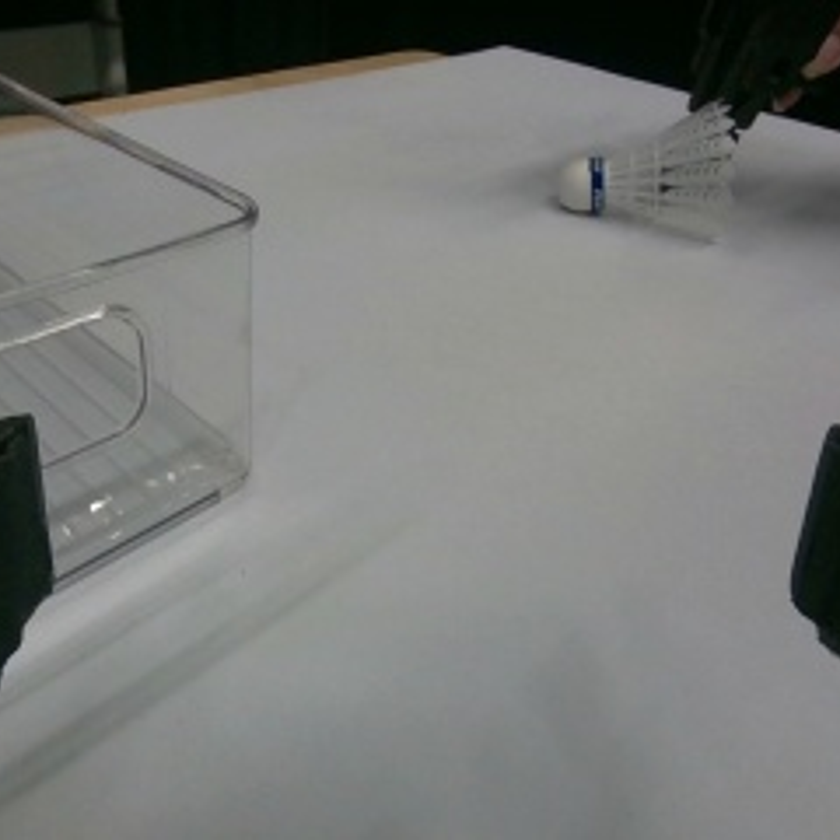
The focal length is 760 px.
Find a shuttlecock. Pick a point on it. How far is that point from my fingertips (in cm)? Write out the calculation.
Where the fingertips would meet: at (414, 471), depth ≈ 11.4 cm
Shuttlecock: at (656, 173), depth ≈ 37.0 cm
Ahead = object depth - fingertip depth = 37.0 - 11.4 = 25.6 cm
Right of the fingertips ≈ 14.0 cm
Down from the fingertips ≈ -12.9 cm
Total distance = √(ahead² + right² + down²) = √(25.6² + 14.0² + (-12.9)²) = 31.9 cm
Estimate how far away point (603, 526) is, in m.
0.210
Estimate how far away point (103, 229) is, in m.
0.220
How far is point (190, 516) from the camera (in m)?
0.200
